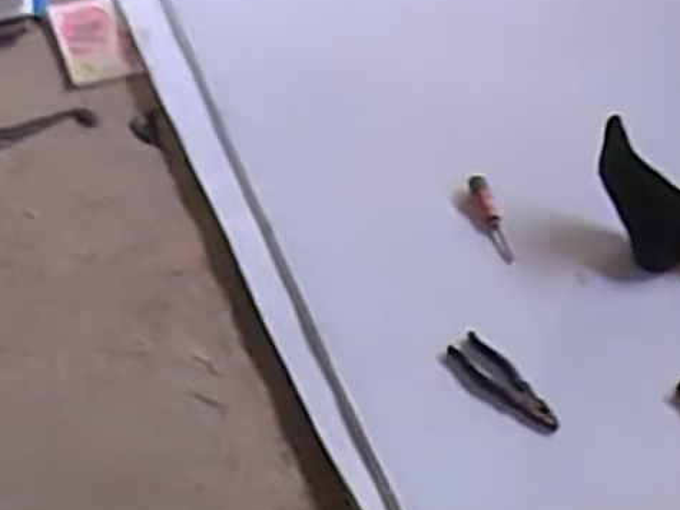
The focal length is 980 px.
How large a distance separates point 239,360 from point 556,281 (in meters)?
0.467

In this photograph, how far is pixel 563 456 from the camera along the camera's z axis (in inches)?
47.56

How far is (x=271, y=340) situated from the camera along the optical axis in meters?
1.432

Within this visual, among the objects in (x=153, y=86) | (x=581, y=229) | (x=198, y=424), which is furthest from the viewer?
(x=153, y=86)

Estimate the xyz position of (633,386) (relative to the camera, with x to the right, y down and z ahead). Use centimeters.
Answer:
(38.7, 17.2, 125.5)

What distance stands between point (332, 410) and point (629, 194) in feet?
1.838

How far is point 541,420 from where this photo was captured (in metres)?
1.242

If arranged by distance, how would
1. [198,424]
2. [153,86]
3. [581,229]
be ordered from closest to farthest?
1. [198,424]
2. [581,229]
3. [153,86]

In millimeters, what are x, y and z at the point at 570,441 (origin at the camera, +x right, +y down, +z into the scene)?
(294, 239, 1221)

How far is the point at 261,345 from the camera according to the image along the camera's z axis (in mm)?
1432

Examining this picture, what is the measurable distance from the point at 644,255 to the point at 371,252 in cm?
44.2

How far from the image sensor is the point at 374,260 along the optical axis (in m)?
1.591

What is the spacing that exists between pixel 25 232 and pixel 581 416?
3.076 ft

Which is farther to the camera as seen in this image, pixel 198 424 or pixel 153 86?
pixel 153 86

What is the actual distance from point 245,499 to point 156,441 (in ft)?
0.522

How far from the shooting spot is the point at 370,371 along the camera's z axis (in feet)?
4.420

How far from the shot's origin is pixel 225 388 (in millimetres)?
1393

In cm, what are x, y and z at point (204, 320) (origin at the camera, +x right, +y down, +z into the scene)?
(-19.5, 9.7, 148.1)

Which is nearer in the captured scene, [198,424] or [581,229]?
[198,424]

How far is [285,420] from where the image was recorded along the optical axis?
1.335m

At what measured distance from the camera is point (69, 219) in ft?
5.468

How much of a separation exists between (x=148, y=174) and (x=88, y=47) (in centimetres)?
41.0

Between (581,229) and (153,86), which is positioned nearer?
(581,229)
